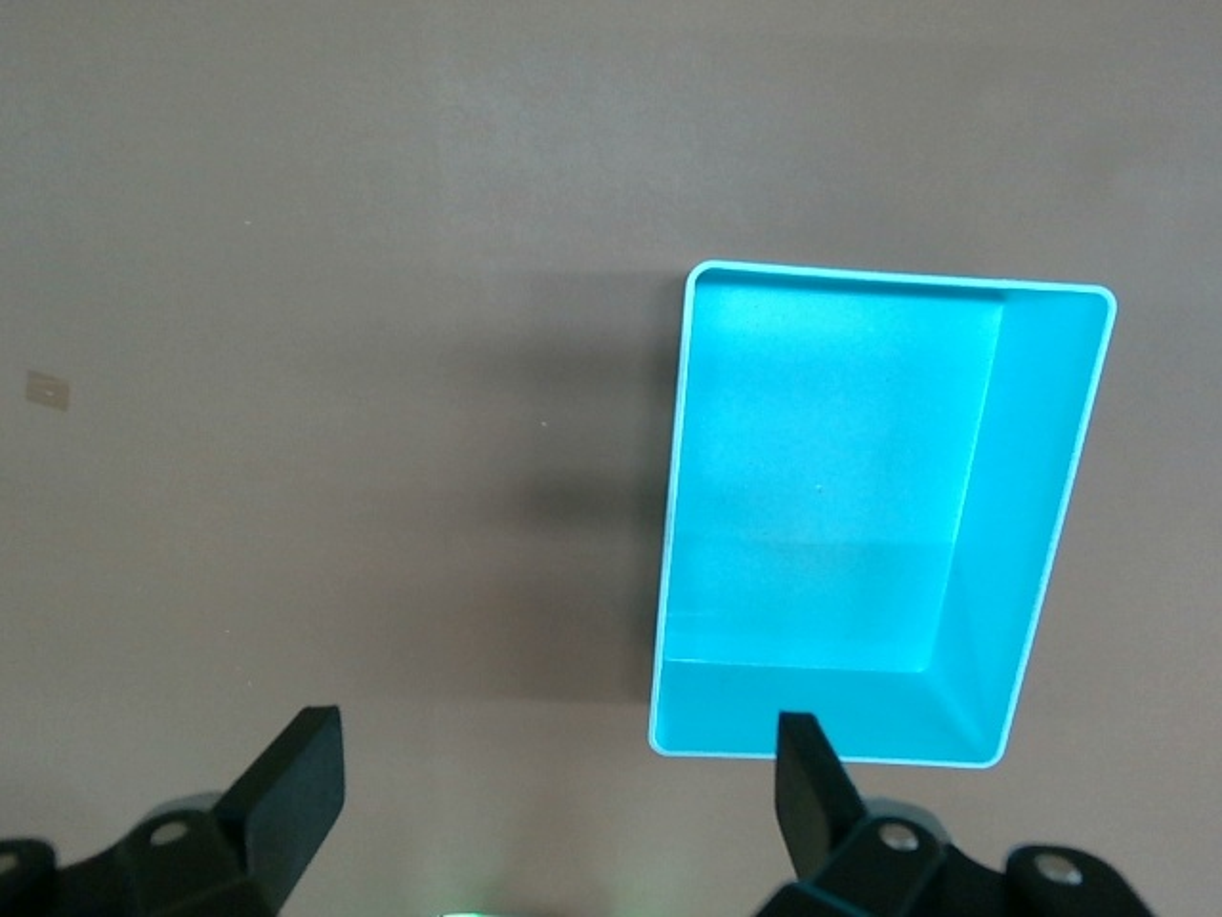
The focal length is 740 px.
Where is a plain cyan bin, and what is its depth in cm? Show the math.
Pixel: (881, 428)
Edges: (863, 759), (901, 275)
Apparent span = √((901 - 863)² + (759 - 275)²) = 485 px
True span ≈ 32.9 cm
Distance from the camera = focal length · true span / apparent span = 740 · 32.9 / 485 = 50.2 cm
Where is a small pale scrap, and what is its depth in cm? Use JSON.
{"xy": [44, 390], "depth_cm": 51.8}
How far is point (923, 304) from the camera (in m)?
0.504
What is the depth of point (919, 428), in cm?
53.0
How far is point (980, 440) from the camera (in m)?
0.529
